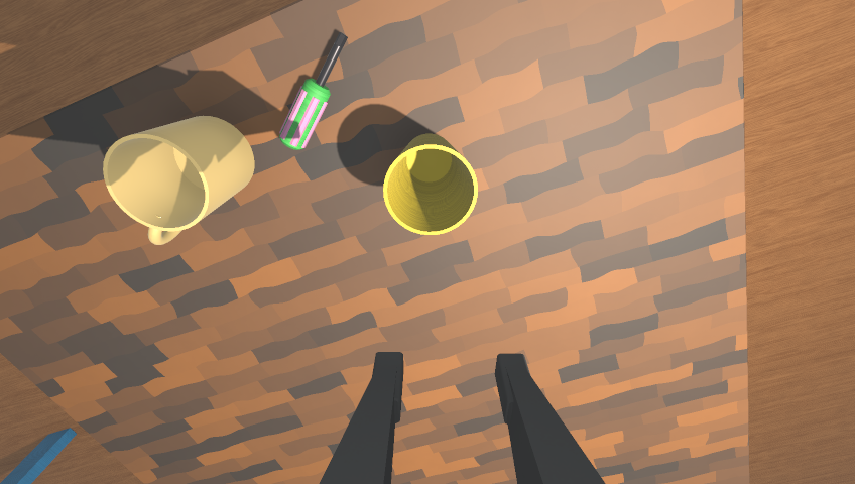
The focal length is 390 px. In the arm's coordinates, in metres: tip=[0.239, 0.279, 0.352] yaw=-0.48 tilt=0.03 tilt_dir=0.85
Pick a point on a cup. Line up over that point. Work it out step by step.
Cup: at (430, 187)
Spot straight below the gripper: (433, 164)
Error right in the image ≈ -0.003 m
Error up in the image ≈ -0.020 m
Image right, in the arm's axes = (cos(yaw), sin(yaw)) = (cos(-0.48), sin(-0.48)) = (0.887, -0.462)
Image up, in the arm's axes = (-sin(yaw), cos(yaw)) = (0.462, 0.887)
Move = error right × image right + error up × image up = -0.003 × (0.887, -0.462) + (-0.020) × (0.462, 0.887) = (-0.012, -0.016) m
Target = tip + move = (0.239, 0.279) + (-0.012, -0.016) = (0.227, 0.263) m
Length of the move = √((-0.012)² + (-0.016)²) = 0.02000 m
Lined up to begin with (within 0.02 m)? 0.02000 ≥ 0.02, so no
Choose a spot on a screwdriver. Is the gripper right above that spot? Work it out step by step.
Screwdriver: at (310, 103)
Spot straight below the gripper: (433, 164)
Error right in the image ≈ -0.110 m
Error up in the image ≈ 0.058 m
Image right, in the arm's axes = (cos(yaw), sin(yaw)) = (cos(-0.48), sin(-0.48)) = (0.887, -0.462)
Image up, in the arm's axes = (-sin(yaw), cos(yaw)) = (0.462, 0.887)
Move = error right × image right + error up × image up = -0.110 × (0.887, -0.462) + 0.058 × (0.462, 0.887) = (-0.071, 0.102) m
Target = tip + move = (0.239, 0.279) + (-0.071, 0.102) = (0.168, 0.381) m
Length of the move = √((-0.071)² + 0.102²) = 0.124 m
Lined up (within 0.02 m)? 0.124 ≥ 0.02, so no
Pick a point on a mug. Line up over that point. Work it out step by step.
Mug: at (171, 177)
Spot straight below the gripper: (433, 164)
Error right in the image ≈ -0.249 m
Error up in the image ≈ -0.013 m
Image right, in the arm's axes = (cos(yaw), sin(yaw)) = (cos(-0.48), sin(-0.48)) = (0.887, -0.462)
Image up, in the arm's axes = (-sin(yaw), cos(yaw)) = (0.462, 0.887)
Move = error right × image right + error up × image up = -0.249 × (0.887, -0.462) + (-0.013) × (0.462, 0.887) = (-0.227, 0.104) m
Target = tip + move = (0.239, 0.279) + (-0.227, 0.104) = (0.012, 0.383) m
Length of the move = √((-0.227)² + 0.104²) = 0.250 m
Lined up to begin with (within 0.02 m)? 0.250 ≥ 0.02, so no
